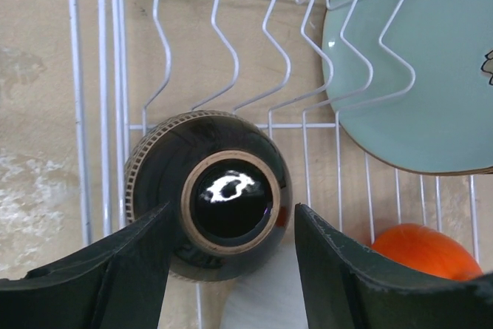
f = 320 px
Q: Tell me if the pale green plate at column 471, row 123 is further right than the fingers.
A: yes
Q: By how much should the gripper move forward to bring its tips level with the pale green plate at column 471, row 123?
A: 5.9 centimetres.
